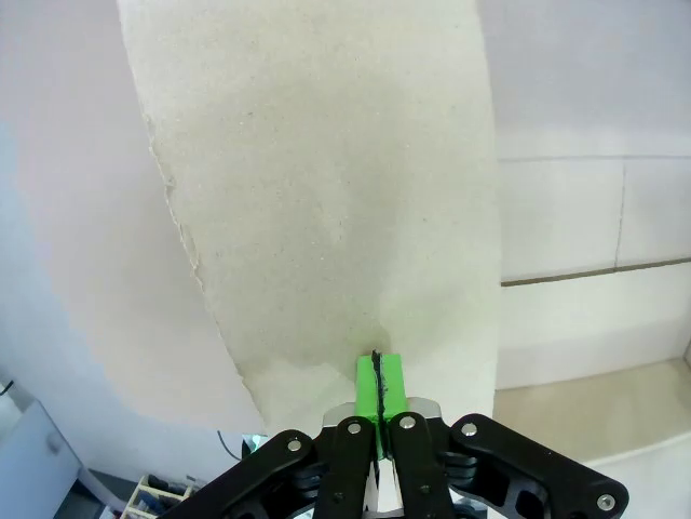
Operator: whether the spot at column 340, row 354 is farther from the viewer than the spot at column 71, row 223
Robot: no
Operator: Is the spot at column 159, row 303 or the spot at column 112, row 185 the nearer one?
Robot: spot at column 112, row 185
Operator: Determine whether the spot at column 194, row 468 is located at a distance greater than 100 centimeters from the camera.
Robot: yes
Operator: Does the spot at column 617, row 38 or the spot at column 46, row 132 sit farther from the camera?
Robot: spot at column 46, row 132
Operator: how far apart the spot at column 112, row 185 and the spot at column 46, row 132
(Unit: centimeters) Digits only.
Robot: 10.3
